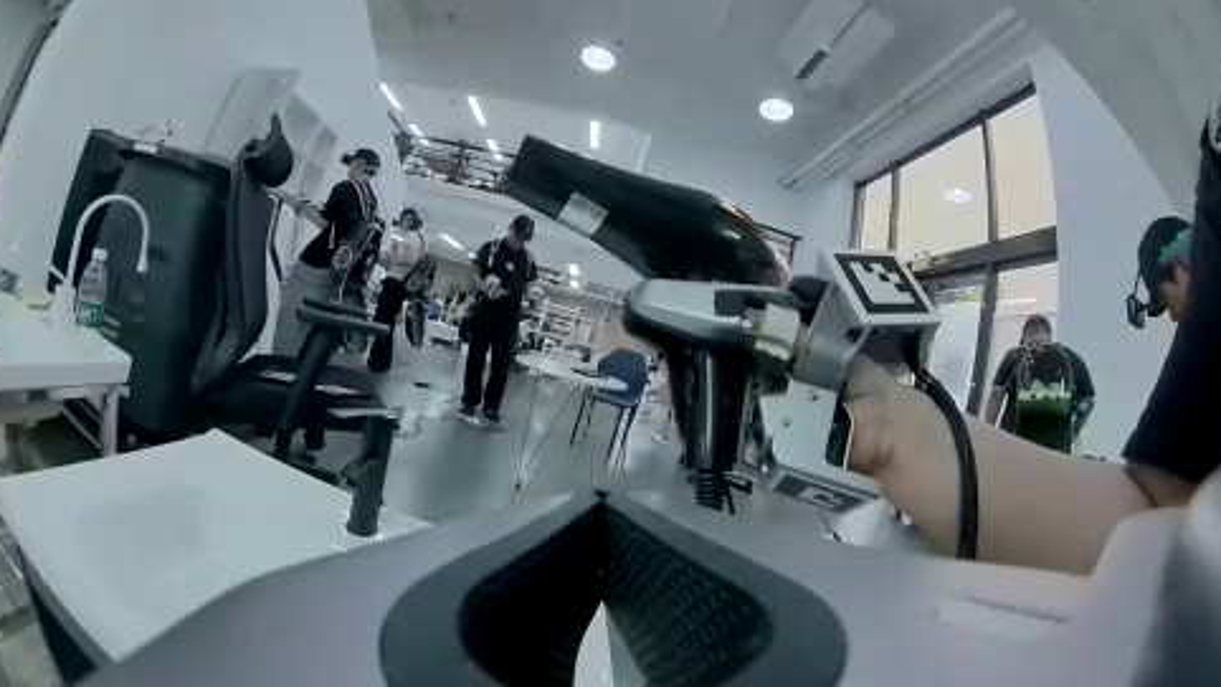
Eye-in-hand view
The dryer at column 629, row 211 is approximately 0.06 m in width.
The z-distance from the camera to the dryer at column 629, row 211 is 0.25 m.
